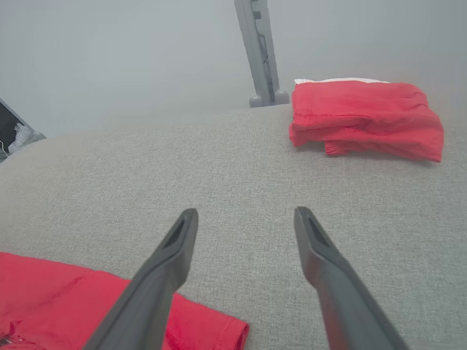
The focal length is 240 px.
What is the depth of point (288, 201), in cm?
25.4
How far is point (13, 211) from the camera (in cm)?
39.6
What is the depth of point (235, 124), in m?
0.388
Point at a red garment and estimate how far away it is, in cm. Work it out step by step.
Pixel: (354, 114)
Opposite edges: (293, 113), (441, 123)
Span in the image = √((441 - 293)² + (123 - 113)²) = 148 px
Actual span ≈ 14.6 cm
Depth = focal length × actual span / span in the image = 240 × 14.6 / 148 = 23.7 cm
